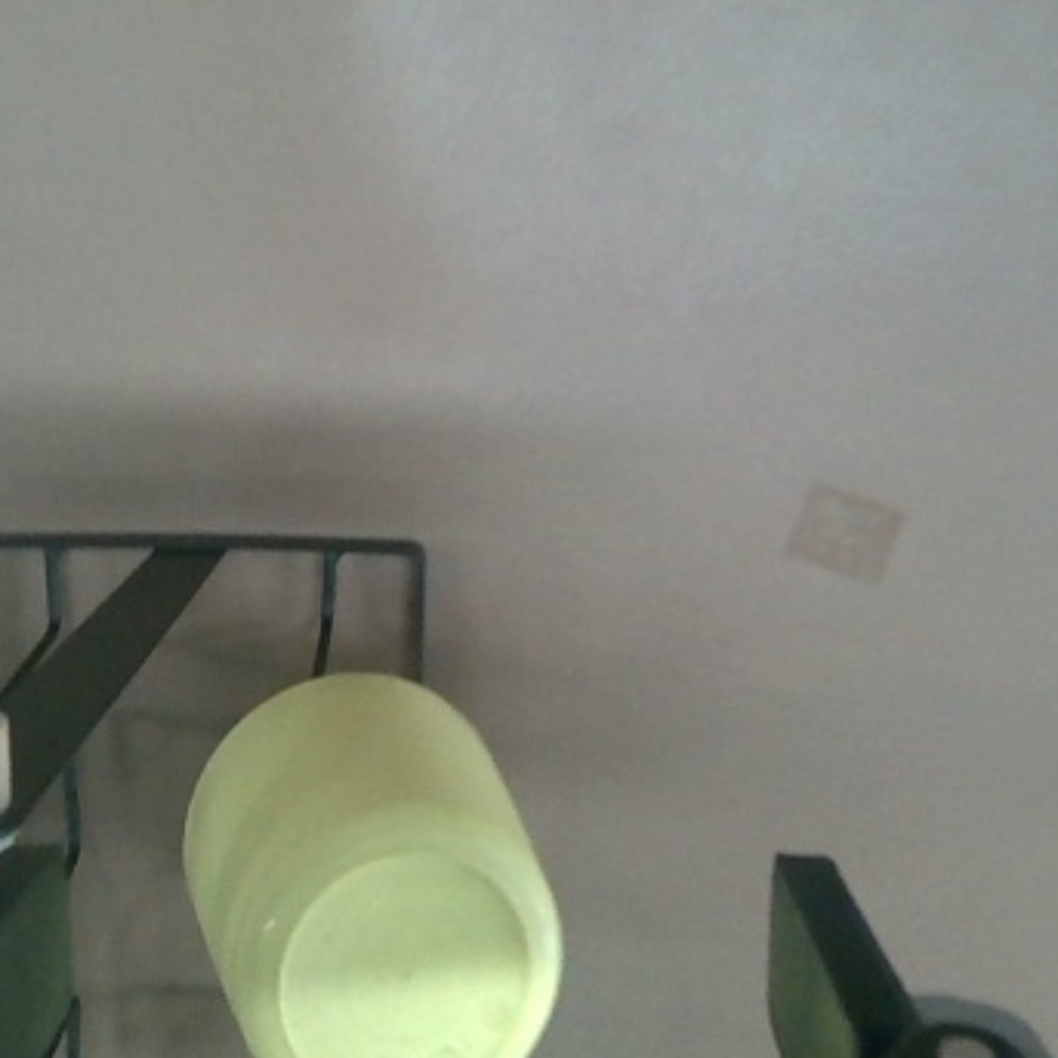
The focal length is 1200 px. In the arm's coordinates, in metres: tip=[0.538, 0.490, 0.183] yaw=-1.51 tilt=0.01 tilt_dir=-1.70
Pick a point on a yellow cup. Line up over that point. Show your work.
Yellow cup: at (384, 892)
Spot straight below the gripper: (458, 578)
Gap right in the picture ~ -0.009 m
Gap up in the picture ~ -0.020 m
Picture right, in the arm's axes = (cos(yaw), sin(yaw)) = (cos(-1.51), sin(-1.51)) = (0.061, -0.998)
Picture up, in the arm's axes = (-sin(yaw), cos(yaw)) = (0.998, 0.061)
Move = gap right * picture right + gap up * picture up = -0.009 * (0.061, -0.998) + (-0.020) * (0.998, 0.061) = (-0.021, 0.008) m
Target = tip + move = (0.538, 0.490) + (-0.021, 0.008) = (0.517, 0.498) m
Length of the move = sqrt((-0.021)**2 + 0.008**2) = 0.022 m
Lined up before the move (within 0.02 m)? 0.022 >= 0.02, so no
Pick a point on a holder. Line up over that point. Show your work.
Holder: at (180, 581)
Spot straight below the gripper: (458, 578)
Gap right in the picture ~ -0.070 m
Gap up in the picture ~ 0.009 m
Picture right, in the arm's axes = (cos(yaw), sin(yaw)) = (cos(-1.51), sin(-1.51)) = (0.061, -0.998)
Picture up, in the arm's axes = (-sin(yaw), cos(yaw)) = (0.998, 0.061)
Move = gap right * picture right + gap up * picture up = -0.070 * (0.061, -0.998) + 0.009 * (0.998, 0.061) = (0.005, 0.070) m
Target = tip + move = (0.538, 0.490) + (0.005, 0.070) = (0.543, 0.560) m
Length of the move = sqrt(0.005**2 + 0.070**2) = 0.070 m
Lined up before the move (within 0.02 m)? 0.070 >= 0.02, so no
